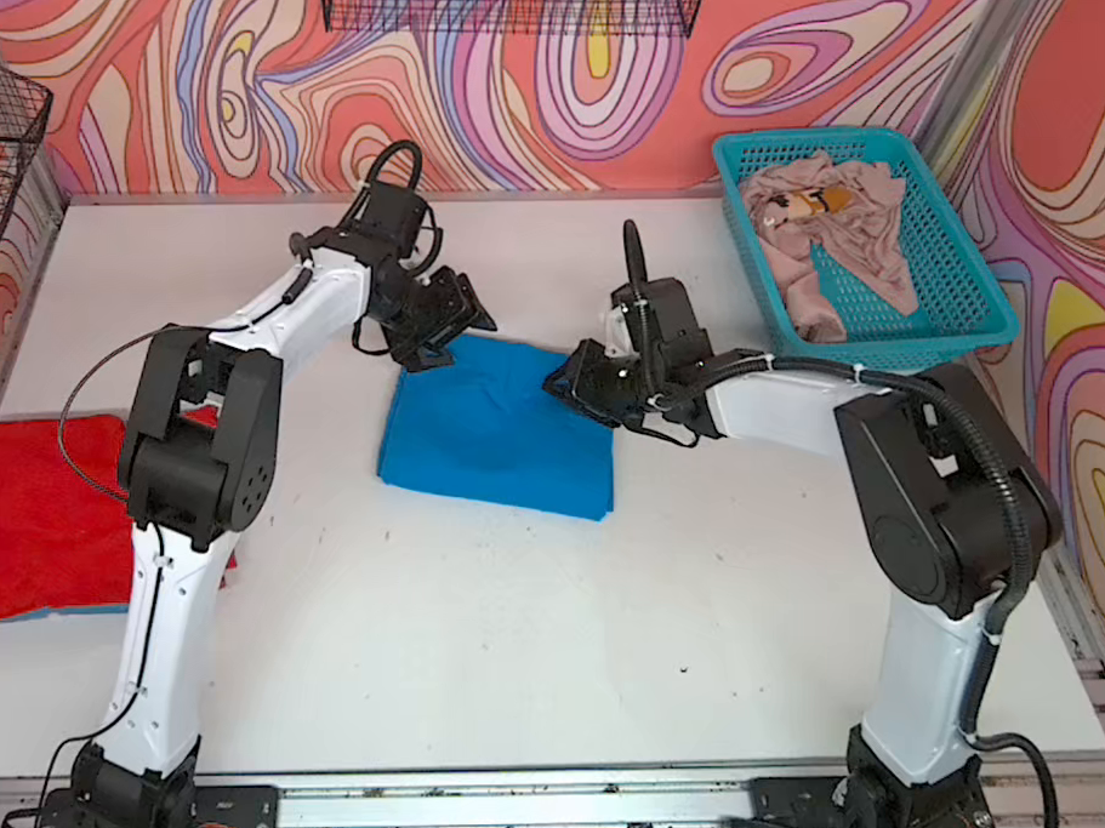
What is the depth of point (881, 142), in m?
1.187
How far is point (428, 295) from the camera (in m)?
0.920
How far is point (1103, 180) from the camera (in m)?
0.906
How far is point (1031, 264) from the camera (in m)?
1.023
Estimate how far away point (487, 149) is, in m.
1.238
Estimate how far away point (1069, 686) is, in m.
0.837
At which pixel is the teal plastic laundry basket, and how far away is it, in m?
(858, 249), 1.175 m
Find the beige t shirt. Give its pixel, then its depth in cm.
(853, 211), 116.8 cm
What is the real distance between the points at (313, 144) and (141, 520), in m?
0.705
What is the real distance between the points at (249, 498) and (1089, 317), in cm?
86.3
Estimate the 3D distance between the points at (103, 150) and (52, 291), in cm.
21.0
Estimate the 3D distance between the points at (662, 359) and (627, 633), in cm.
27.5
